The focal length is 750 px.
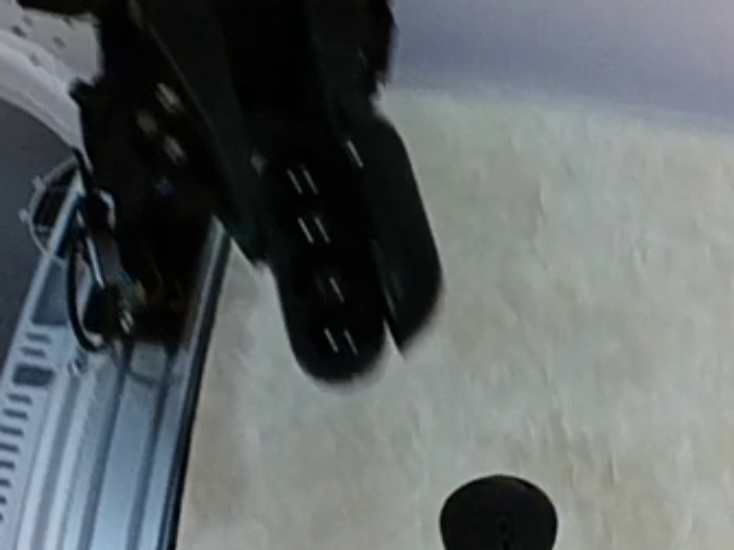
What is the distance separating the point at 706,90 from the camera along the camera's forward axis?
0.630m

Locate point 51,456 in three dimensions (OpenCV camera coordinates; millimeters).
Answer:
(-199, 111, 432)

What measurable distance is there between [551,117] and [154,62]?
1.459ft

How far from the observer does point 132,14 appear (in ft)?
0.740

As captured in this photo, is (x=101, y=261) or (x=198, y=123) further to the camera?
(x=101, y=261)

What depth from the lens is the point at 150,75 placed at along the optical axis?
0.741ft

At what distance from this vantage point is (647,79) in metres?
0.632

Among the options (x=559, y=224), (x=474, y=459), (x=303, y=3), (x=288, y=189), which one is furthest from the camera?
(x=559, y=224)

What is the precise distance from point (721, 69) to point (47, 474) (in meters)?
0.629

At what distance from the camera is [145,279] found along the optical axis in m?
0.483

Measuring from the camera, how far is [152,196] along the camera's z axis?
17.20 inches

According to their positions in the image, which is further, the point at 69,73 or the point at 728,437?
the point at 728,437

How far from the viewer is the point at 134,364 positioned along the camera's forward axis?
468 millimetres

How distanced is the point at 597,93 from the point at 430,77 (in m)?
0.155

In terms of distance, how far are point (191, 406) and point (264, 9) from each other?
0.960ft

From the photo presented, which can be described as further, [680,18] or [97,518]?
[680,18]

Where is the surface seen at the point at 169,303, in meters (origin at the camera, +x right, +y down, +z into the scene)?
(-0.132, 0.019, 0.489)

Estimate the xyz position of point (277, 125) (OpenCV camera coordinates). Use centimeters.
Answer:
(-3.2, -5.2, 26.0)

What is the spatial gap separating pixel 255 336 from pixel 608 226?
272mm

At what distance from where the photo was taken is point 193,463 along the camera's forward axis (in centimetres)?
43.6

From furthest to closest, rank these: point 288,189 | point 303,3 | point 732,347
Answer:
point 732,347 → point 303,3 → point 288,189

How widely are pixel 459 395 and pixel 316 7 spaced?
0.987 feet

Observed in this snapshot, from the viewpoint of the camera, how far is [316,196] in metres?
0.190
